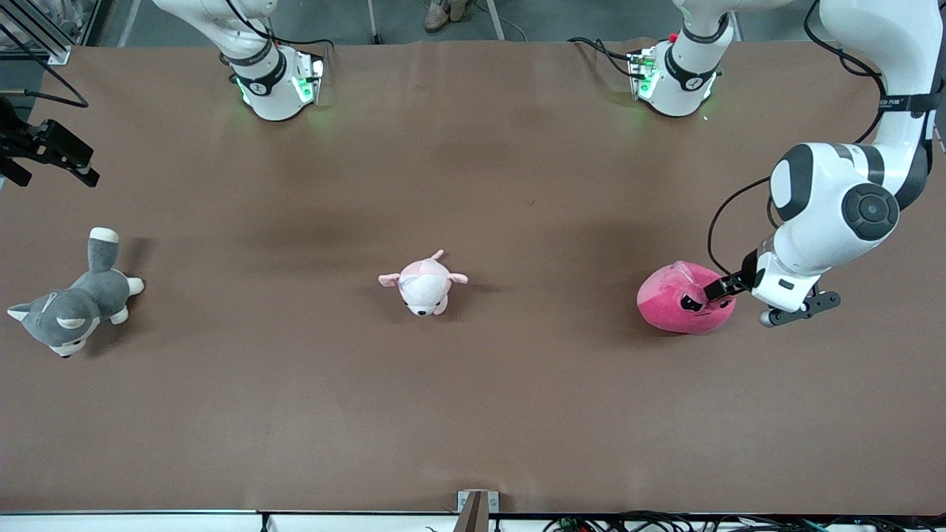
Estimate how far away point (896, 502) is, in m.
0.943
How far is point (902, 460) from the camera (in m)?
0.970
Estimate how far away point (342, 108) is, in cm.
130.4
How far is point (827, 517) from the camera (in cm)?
94.1
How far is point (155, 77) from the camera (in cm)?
135.3
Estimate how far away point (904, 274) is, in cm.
111.1
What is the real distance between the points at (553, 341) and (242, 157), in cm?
91.3
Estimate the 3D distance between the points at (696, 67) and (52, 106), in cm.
166.5
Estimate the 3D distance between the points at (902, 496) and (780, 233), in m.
0.667
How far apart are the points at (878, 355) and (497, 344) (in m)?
0.816
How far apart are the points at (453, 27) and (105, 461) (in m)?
2.262
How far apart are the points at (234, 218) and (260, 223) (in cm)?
6.8
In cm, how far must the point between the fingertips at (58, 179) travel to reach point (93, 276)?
49.7
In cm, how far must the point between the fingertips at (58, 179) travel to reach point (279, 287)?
52.0
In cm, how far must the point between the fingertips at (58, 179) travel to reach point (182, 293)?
52.1
